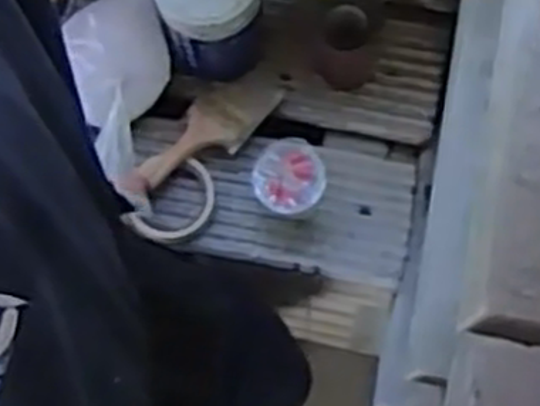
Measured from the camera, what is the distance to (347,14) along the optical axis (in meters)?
1.024

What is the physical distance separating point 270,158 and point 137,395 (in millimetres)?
563

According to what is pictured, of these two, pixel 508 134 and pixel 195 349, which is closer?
pixel 508 134

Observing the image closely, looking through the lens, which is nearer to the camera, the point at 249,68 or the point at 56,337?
the point at 56,337

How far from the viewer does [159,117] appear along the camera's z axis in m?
1.110

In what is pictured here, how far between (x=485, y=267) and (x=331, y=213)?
54.5 cm

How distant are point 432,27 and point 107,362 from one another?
0.769m

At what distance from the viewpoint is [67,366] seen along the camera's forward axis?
15.65 inches

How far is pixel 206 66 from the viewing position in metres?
1.120

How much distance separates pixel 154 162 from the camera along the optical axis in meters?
1.065

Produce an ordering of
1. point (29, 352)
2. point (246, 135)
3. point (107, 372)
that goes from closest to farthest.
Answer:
point (29, 352), point (107, 372), point (246, 135)

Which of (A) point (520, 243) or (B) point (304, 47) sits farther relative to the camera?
(B) point (304, 47)

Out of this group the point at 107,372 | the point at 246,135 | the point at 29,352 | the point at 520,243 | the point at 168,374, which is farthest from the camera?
the point at 246,135

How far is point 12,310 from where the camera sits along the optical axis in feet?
1.129

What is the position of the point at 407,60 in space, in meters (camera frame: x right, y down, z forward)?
(0.149, -0.155, 1.107)

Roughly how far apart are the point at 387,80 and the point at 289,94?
0.107m

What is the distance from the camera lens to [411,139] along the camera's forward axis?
3.611 ft

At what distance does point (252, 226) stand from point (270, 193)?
82mm

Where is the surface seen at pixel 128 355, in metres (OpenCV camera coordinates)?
(-0.063, 0.068, 0.460)

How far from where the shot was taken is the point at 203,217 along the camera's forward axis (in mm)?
1076

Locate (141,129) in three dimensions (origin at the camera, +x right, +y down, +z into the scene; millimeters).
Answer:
(-137, -78, 1091)

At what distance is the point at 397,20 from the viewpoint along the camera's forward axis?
1124 mm

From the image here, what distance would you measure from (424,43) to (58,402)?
2.617 feet
